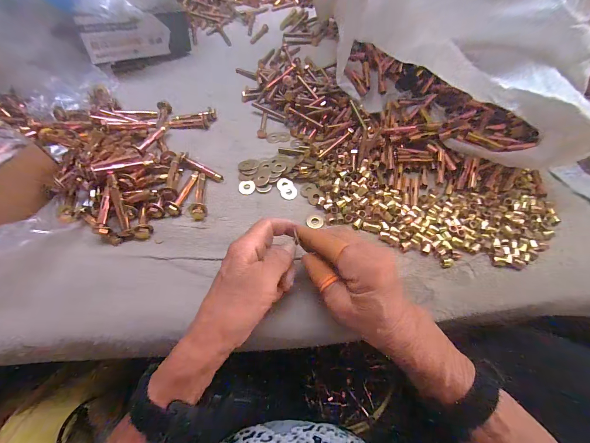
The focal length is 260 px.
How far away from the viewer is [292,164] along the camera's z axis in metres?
0.34

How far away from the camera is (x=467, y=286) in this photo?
278 mm

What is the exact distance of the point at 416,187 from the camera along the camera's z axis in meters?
0.33

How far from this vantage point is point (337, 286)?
21.5cm

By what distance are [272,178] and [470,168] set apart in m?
0.25

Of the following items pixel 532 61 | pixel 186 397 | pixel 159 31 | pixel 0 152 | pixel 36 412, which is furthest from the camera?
pixel 159 31

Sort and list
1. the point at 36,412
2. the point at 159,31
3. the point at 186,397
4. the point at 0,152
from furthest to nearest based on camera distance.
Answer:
the point at 159,31 → the point at 36,412 → the point at 0,152 → the point at 186,397

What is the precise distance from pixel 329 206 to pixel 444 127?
19.9 centimetres

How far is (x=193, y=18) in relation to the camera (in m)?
0.52

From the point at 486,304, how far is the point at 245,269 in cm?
25.8

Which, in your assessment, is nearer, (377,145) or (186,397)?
(186,397)

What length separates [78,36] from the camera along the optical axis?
0.37 metres

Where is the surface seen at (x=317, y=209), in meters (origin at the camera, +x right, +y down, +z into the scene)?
(0.028, -0.015, 0.316)

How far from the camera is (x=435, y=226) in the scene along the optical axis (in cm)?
30.1

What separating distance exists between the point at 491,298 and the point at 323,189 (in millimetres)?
217

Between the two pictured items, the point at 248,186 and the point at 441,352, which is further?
the point at 248,186

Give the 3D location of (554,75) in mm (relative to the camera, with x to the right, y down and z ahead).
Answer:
(289, -162, 287)

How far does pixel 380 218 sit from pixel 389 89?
23.1 centimetres

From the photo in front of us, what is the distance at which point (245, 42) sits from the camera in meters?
0.50

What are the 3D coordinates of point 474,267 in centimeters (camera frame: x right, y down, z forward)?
(19.9, 5.1, 28.4)

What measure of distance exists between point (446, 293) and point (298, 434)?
216 millimetres

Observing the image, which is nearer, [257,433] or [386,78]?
[257,433]

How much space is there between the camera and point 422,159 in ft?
1.14
